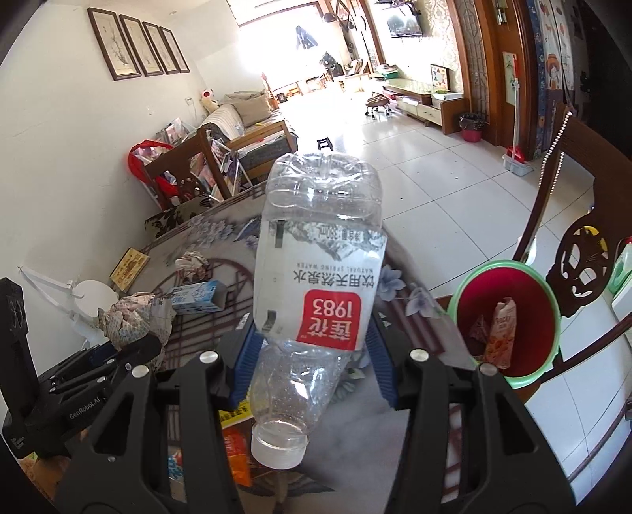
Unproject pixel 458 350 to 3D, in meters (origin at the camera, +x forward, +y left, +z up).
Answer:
(0.250, -0.184, -0.131)

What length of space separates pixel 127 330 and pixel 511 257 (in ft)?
4.90

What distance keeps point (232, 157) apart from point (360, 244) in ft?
6.37

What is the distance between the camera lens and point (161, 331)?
15.9 centimetres

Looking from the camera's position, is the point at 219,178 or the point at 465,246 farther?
the point at 465,246

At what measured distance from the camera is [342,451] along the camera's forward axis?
21.1 centimetres

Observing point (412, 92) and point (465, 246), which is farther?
point (412, 92)

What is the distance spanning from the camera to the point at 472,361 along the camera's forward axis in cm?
24.2

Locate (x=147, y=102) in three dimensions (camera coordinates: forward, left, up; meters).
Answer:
(1.214, 1.212, 1.053)

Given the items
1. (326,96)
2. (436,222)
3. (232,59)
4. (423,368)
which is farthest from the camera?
(326,96)

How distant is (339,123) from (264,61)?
2.56m

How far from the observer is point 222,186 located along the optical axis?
101.7 centimetres

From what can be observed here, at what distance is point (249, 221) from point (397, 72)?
11.829 feet

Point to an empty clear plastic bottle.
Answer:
(316, 284)

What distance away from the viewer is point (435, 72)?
2002 mm

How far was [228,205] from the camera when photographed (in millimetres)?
697

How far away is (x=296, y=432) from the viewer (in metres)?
0.10

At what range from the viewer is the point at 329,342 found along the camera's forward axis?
0.09m
